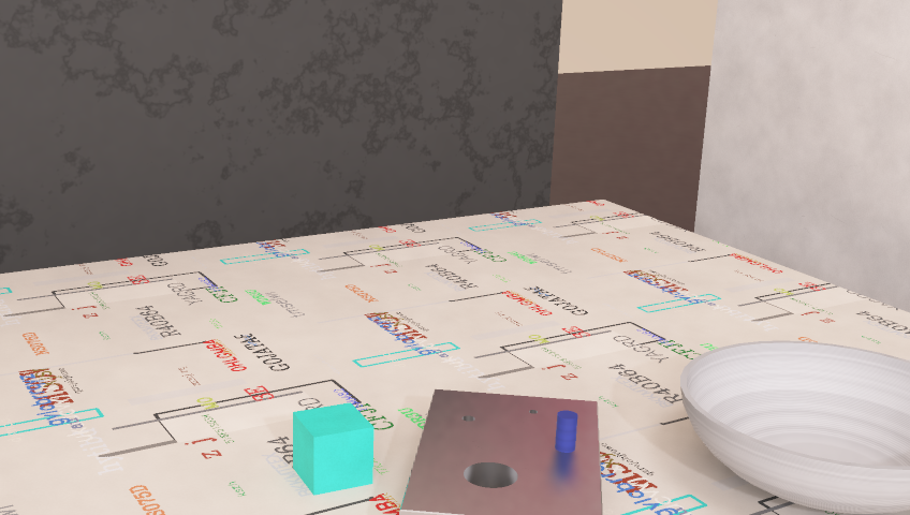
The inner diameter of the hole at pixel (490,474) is 2.3 centimeters.
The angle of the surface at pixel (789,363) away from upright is 24 degrees.
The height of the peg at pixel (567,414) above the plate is 1.6 centimeters.
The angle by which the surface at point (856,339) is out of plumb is 90 degrees.
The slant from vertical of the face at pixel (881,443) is 60 degrees.
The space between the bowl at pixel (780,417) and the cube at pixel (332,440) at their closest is 14.3 centimeters.
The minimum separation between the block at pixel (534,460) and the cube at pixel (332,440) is 2.1 centimeters.
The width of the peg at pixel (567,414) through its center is 0.9 centimeters.
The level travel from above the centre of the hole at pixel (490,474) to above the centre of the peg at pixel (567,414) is 4.4 centimeters.
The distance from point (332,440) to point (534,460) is 8.9 centimeters.
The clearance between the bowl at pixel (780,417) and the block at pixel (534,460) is 4.0 centimeters.
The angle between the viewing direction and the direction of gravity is 73 degrees.
